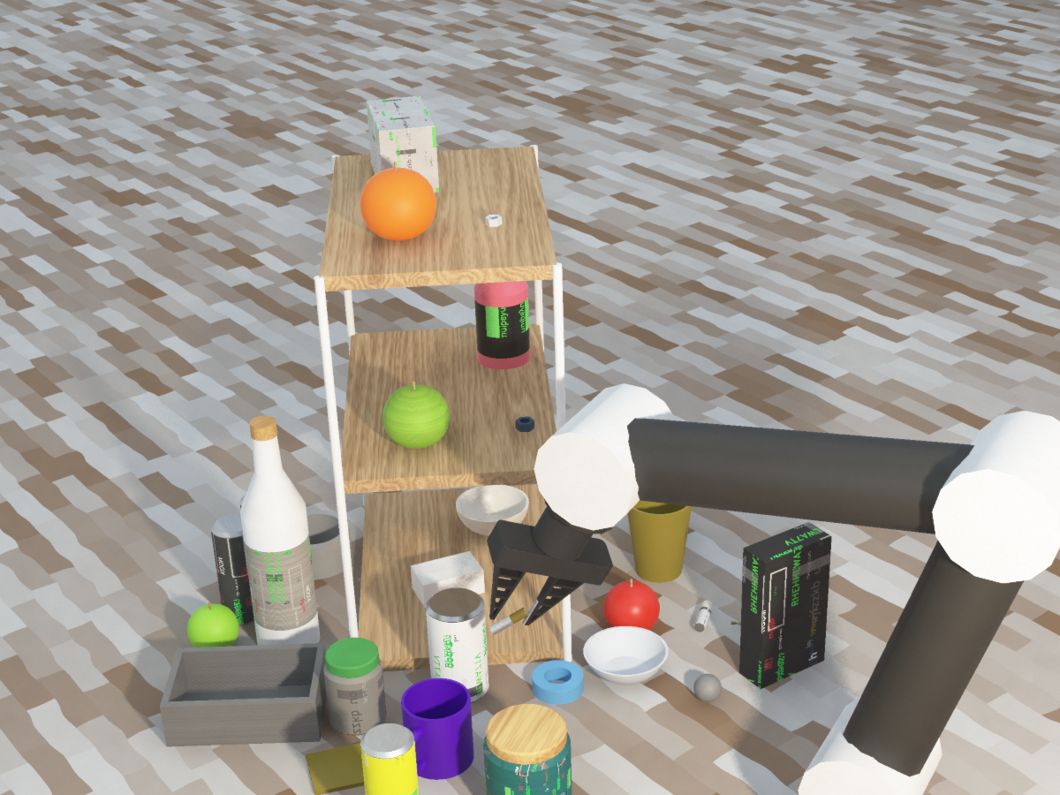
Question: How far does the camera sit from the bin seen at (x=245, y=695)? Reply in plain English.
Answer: Close to 1.91m.

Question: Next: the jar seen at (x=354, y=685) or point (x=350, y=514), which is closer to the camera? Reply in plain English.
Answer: That would be the jar seen at (x=354, y=685).

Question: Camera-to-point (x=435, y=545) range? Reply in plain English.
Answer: Its depth is about 2.16m.

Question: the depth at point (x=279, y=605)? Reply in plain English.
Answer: Point (x=279, y=605) sits about 1.94m away.

